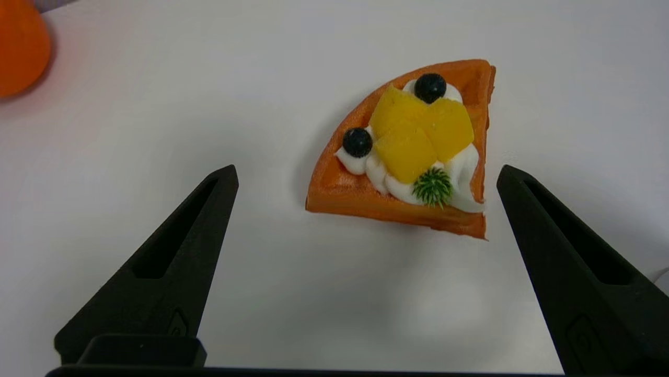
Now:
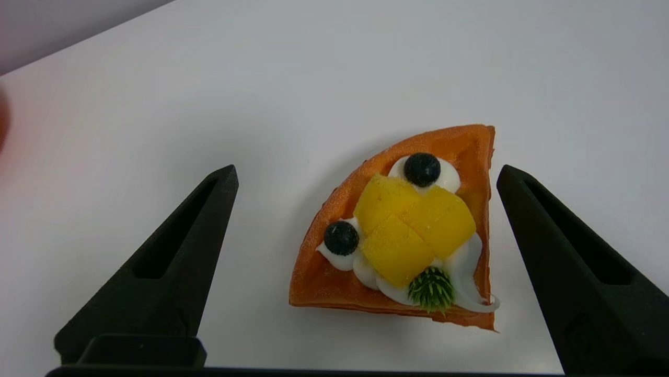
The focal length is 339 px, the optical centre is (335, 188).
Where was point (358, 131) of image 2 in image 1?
[367, 77]
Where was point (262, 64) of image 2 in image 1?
[283, 16]
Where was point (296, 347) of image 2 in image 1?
[302, 261]
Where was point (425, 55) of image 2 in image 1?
[432, 14]
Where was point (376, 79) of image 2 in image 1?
[386, 33]
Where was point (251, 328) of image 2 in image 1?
[262, 244]
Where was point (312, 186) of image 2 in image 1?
[324, 123]
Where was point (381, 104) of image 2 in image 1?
[389, 55]
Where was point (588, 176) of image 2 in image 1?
[572, 123]
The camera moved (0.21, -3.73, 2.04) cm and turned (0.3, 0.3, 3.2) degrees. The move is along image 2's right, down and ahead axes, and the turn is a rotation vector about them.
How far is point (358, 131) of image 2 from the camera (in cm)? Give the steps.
In image 1: (367, 77)
Lens distortion: small
With the camera's turn undone = (367, 77) rotated by (-0.3, -0.3, -3.2) degrees = (359, 77)
Disparity in y = 77 − 131 = -54 px
Pixels from centre = 77 − 188 = -111 px
Depth = (focal length × move down − pixels from centre × move ahead) ÷ disparity = (339 × (-3.73) − (-111) × 2.04) ÷ (-54) = (-1264.47 − (-226.44)) ÷ (-54) = -1038.03 ÷ (-54) = 19.2 cm
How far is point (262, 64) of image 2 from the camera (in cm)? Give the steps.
In image 1: (283, 16)
Lens distortion: small
With the camera's turn undone = (283, 16) rotated by (-0.3, -0.3, -3.2) degrees = (272, 21)
Disparity in y = 21 − 64 = -43 px
Pixels from centre = 21 − 188 = -167 px
Depth = (focal length × move down − pixels from centre × move ahead) ÷ disparity = (339 × (-3.73) − (-167) × 2.04) ÷ (-43) = (-1264.47 − (-340.68)) ÷ (-43) = -923.79 ÷ (-43) = 21.5 cm
